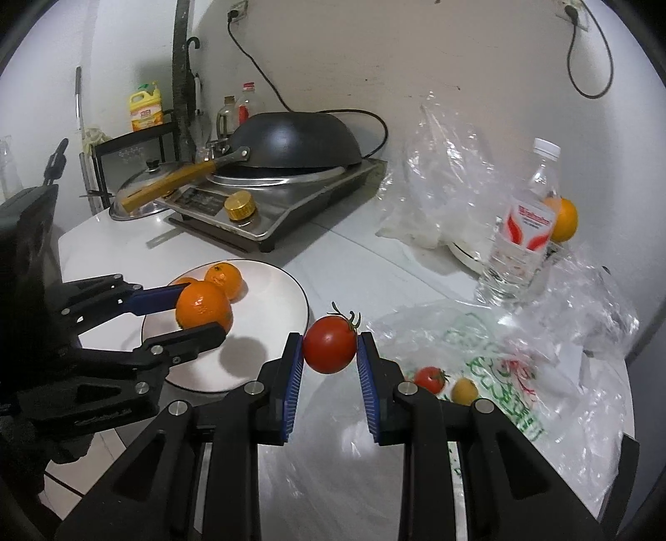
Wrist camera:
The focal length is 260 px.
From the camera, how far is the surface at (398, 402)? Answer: roughly 73 mm
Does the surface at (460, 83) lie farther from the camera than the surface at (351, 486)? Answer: yes
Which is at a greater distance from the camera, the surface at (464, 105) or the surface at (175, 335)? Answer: the surface at (464, 105)
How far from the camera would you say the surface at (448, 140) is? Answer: roughly 249 mm
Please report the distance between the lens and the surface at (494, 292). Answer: roughly 265 mm
